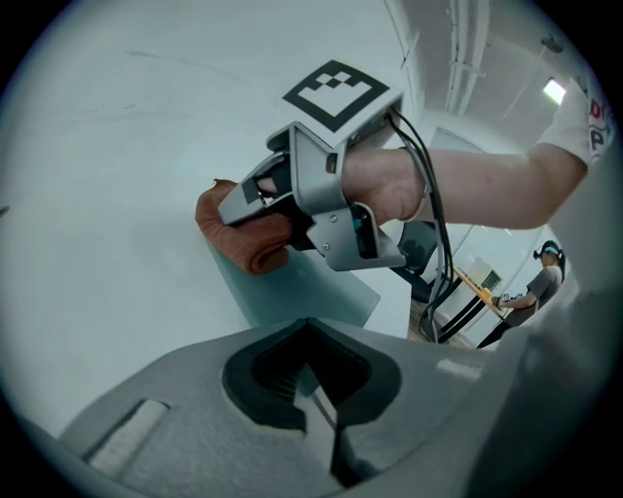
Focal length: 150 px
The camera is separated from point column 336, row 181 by 0.098 m.
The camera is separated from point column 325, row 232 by 0.119 m.
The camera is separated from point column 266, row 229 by 0.140 m.
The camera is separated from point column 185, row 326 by 0.082 m.
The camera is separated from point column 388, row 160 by 0.108 m.
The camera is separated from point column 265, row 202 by 0.127 m.
